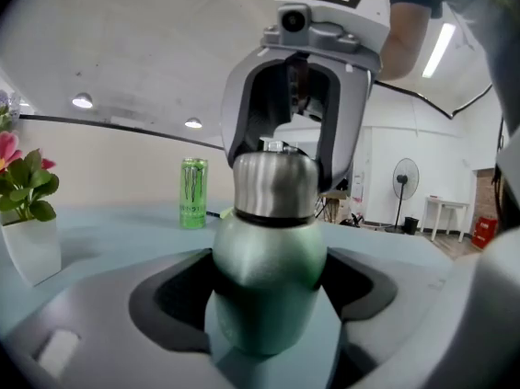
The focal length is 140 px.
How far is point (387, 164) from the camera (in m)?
2.46
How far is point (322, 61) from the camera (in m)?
0.08
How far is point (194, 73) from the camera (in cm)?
292.9
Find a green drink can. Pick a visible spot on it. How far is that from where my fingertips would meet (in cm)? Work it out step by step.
Where the fingertips would meet: pixel (272, 246), depth ~ 11.0 cm
Green drink can: pixel (193, 193), depth ~ 25.2 cm
Ahead = object depth - fingertip depth = 25.2 - 11.0 = 14.2 cm
Right of the fingertips ~ -14.2 cm
Down from the fingertips ~ -3.3 cm
Total distance = sqrt(ahead**2 + right**2 + down**2) = sqrt(14.2**2 + (-14.2)**2 + (-3.3)**2) = 20.4 cm
